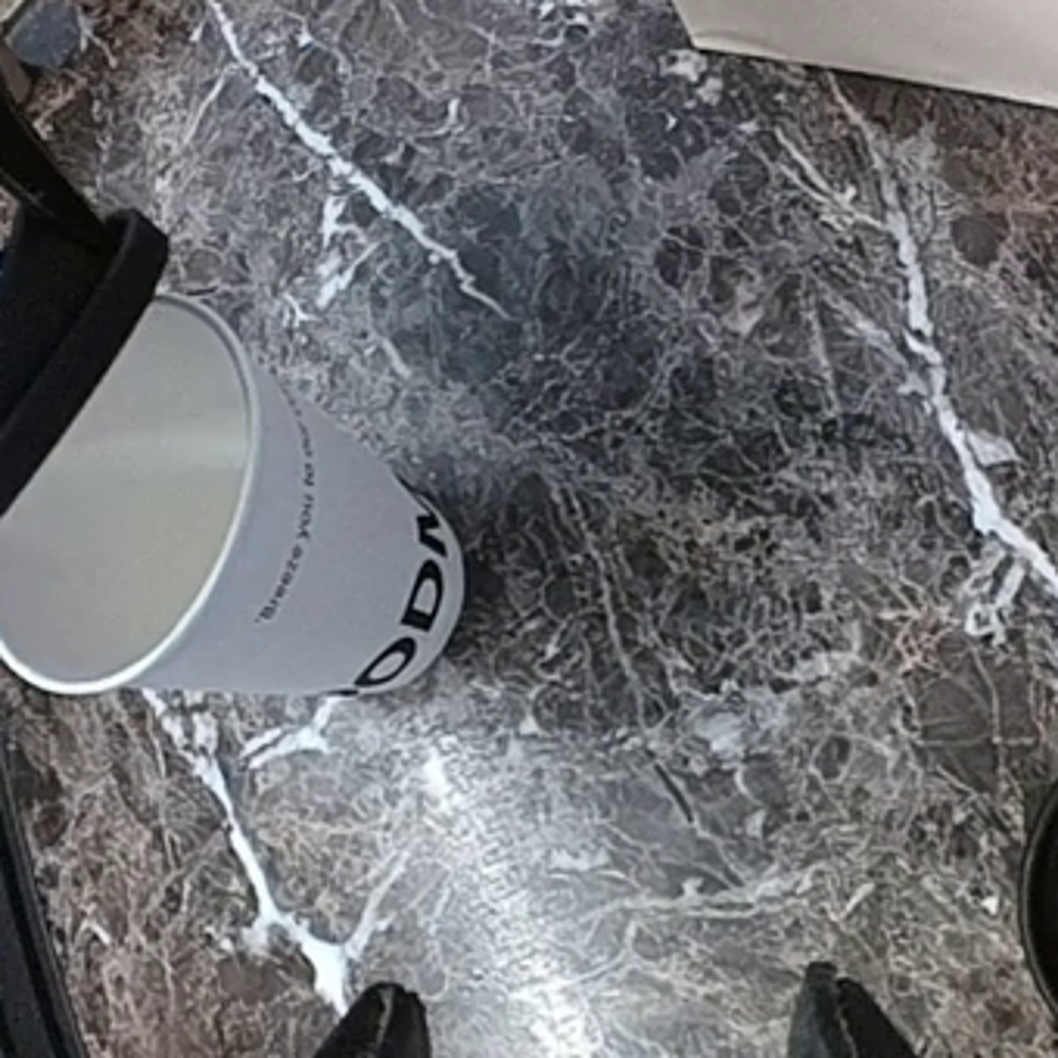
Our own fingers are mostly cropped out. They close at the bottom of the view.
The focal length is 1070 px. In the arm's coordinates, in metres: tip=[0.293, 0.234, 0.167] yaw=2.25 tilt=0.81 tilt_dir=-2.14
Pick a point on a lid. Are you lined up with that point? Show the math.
Lid: at (10, 402)
Spot straight below the gripper: (831, 904)
Error right in the picture: about -0.102 m
Error up in the picture: about 0.081 m
Picture right, in the arm's axes = (cos(yaw), sin(yaw)) = (cos(2.25), sin(2.25)) = (-0.628, 0.778)
Picture up, in the arm's axes = (-sin(yaw), cos(yaw)) = (-0.778, -0.628)
Move = error right * picture right + error up * picture up = -0.102 * (-0.628, 0.778) + 0.081 * (-0.778, -0.628) = (0.001, -0.130) m
New position = tip + move = (0.293, 0.234) + (0.001, -0.130) = (0.294, 0.104) m
Distance to move = sqrt(0.001^2 + (-0.130)^2) = 0.130 m
Lined up (within 0.02 m)? 0.130 >= 0.02, so no
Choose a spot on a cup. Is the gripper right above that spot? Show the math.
Cup: at (219, 558)
Spot straight below the gripper: (831, 904)
Error right in the picture: about -0.093 m
Error up in the picture: about 0.066 m
Picture right, in the arm's axes = (cos(yaw), sin(yaw)) = (cos(2.25), sin(2.25)) = (-0.628, 0.778)
Picture up, in the arm's axes = (-sin(yaw), cos(yaw)) = (-0.778, -0.628)
Move = error right * picture right + error up * picture up = -0.093 * (-0.628, 0.778) + 0.066 * (-0.778, -0.628) = (0.007, -0.114) m
New position = tip + move = (0.293, 0.234) + (0.007, -0.114) = (0.300, 0.120) m
Distance to move = sqrt(0.007^2 + (-0.114)^2) = 0.114 m
Lined up (within 0.02 m)? 0.114 >= 0.02, so no
